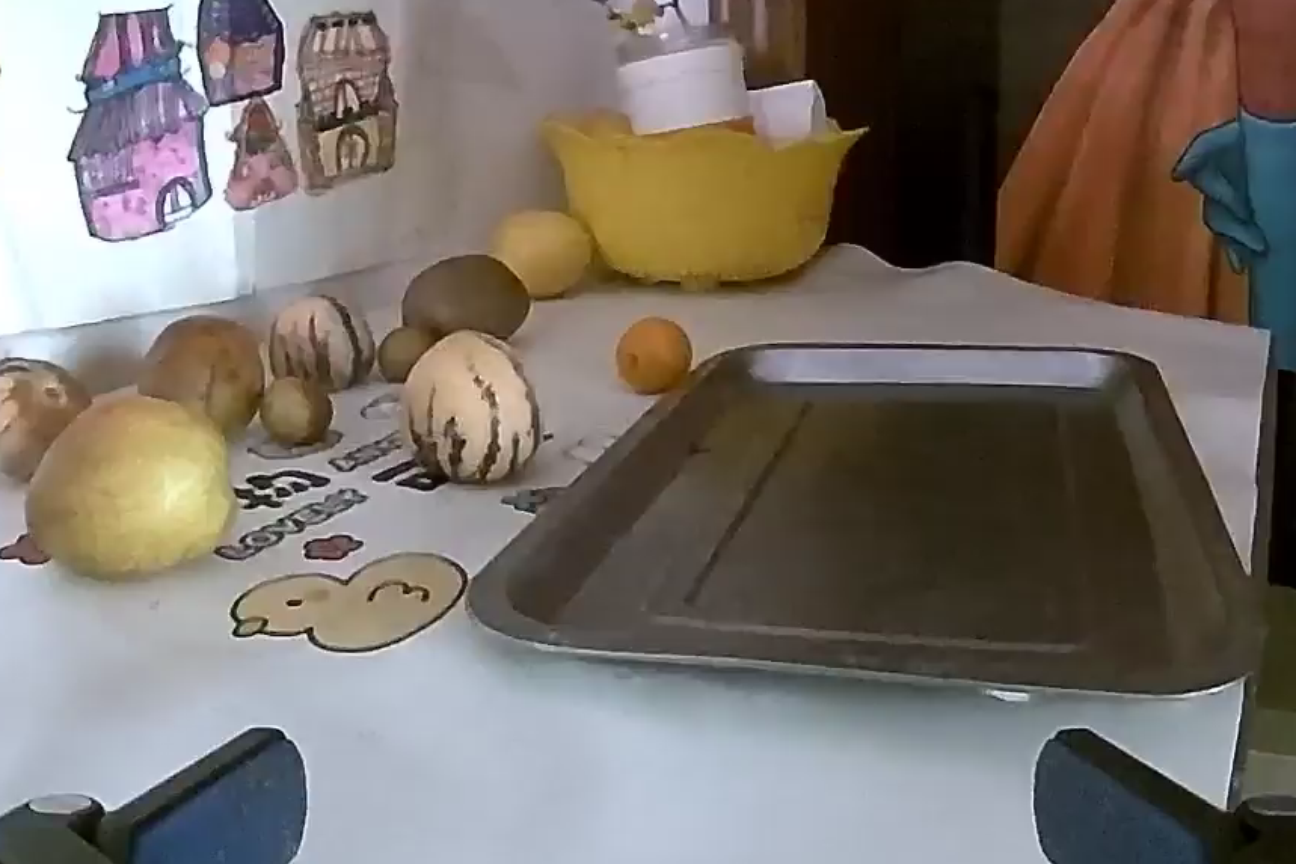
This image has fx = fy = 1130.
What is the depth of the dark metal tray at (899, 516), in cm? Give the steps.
Physical size ≈ 21.3 cm
Edges: (544, 509), (1226, 525)
Size in pixels = √((1226 - 544)² + (525 - 509)²) = 682 px
Depth = focal length · physical size / size in pixels = 1130 · 21.3 / 682 = 35.3 cm
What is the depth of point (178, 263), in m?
0.527
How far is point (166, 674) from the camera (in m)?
0.279
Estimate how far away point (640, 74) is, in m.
0.698
